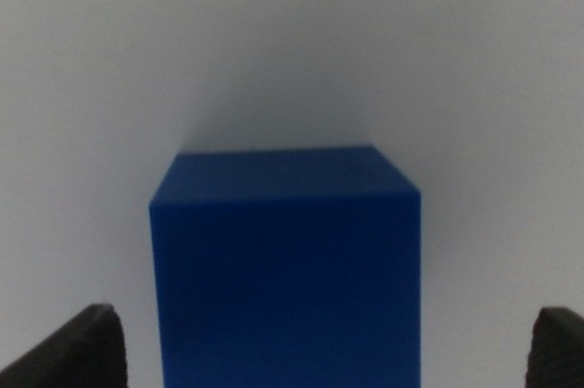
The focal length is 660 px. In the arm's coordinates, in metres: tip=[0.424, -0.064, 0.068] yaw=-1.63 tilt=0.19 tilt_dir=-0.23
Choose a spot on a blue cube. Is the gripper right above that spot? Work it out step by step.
Blue cube: at (287, 225)
Where the gripper would land: (323, 319)
Error right in the image ≈ -0.007 m
Error up in the image ≈ 0.020 m
Image right, in the arm's axes = (cos(yaw), sin(yaw)) = (cos(-1.63), sin(-1.63)) = (-0.059, -0.998)
Image up, in the arm's axes = (-sin(yaw), cos(yaw)) = (0.998, -0.059)
Move = error right × image right + error up × image up = -0.007 × (-0.059, -0.998) + 0.020 × (0.998, -0.059) = (0.020, 0.006) m
New position = tip + move = (0.424, -0.064) + (0.020, 0.006) = (0.444, -0.058) m
Distance to move = √(0.020² + 0.006²) = 0.021 m
Lined up (within 0.02 m)? 0.021 ≥ 0.02, so no
